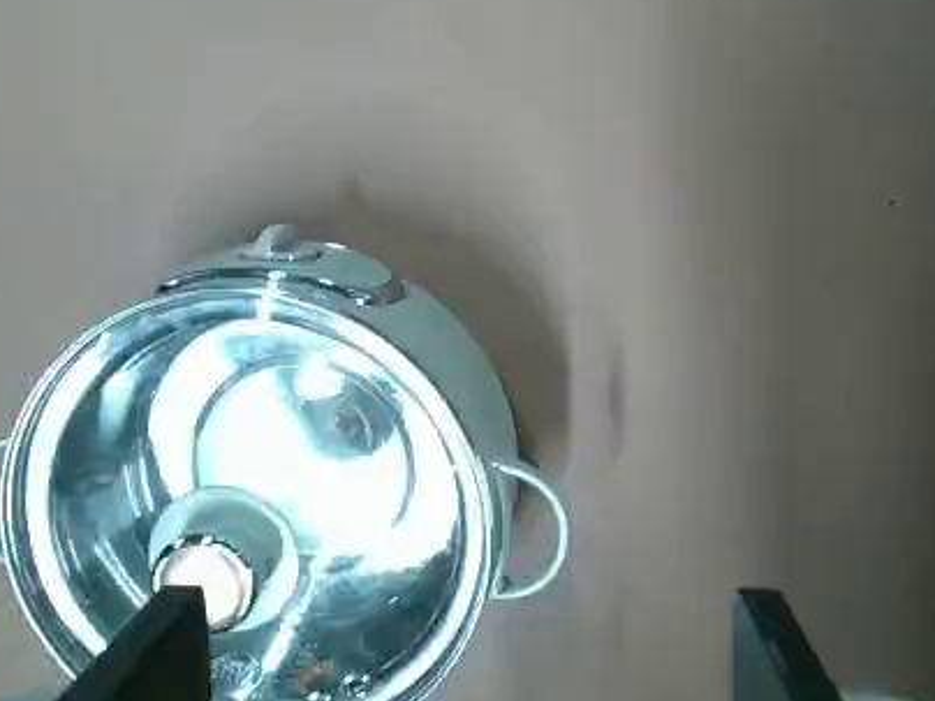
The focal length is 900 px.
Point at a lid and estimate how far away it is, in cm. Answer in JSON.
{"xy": [234, 443], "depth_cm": 54.1}
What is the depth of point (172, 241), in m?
0.560
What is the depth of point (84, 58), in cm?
54.6
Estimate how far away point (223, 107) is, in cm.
54.6
